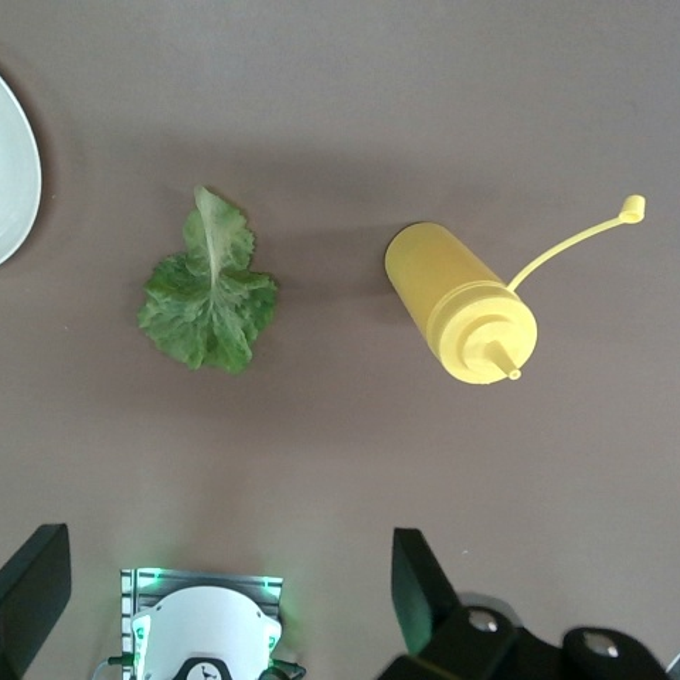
**Gripper stays still; the leaf moves. Left or right in the image to align?**
right

**The yellow bottle doesn't move. Which way, right or left, does the leaf need to travel in the image to reach it?**
right

**Seen from the camera, does the leaf appear farther or closer than the yellow bottle?**
farther

